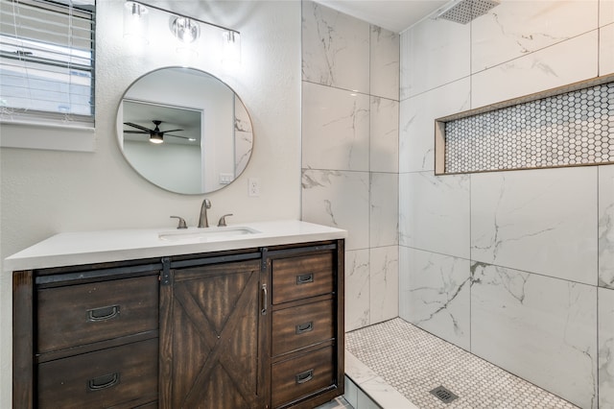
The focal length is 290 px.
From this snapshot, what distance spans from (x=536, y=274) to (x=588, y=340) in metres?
0.37

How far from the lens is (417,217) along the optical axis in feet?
7.89

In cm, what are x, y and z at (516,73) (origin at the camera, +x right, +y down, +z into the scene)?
(126, -79, 173)

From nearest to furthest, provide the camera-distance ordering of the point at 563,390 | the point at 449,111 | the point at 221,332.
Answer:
the point at 221,332 → the point at 563,390 → the point at 449,111

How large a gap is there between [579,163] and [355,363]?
169 centimetres

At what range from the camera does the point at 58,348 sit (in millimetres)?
1003

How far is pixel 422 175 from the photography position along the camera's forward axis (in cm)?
236

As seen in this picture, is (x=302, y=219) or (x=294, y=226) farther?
(x=302, y=219)

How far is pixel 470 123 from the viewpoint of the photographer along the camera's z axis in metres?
2.09

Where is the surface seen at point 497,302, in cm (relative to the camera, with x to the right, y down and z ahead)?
(123, 64, 185)

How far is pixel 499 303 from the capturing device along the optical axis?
6.05 ft

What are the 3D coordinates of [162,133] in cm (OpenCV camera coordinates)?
(-83, -41, 166)

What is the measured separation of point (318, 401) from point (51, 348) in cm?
124

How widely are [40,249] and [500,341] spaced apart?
2.47 meters

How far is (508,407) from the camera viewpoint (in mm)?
1482

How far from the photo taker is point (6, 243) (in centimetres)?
135

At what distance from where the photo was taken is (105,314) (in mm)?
1071

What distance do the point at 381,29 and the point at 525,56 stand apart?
1.16 metres

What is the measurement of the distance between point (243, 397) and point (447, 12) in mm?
2396

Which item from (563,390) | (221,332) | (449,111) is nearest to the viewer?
(221,332)

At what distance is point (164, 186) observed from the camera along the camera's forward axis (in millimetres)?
1647
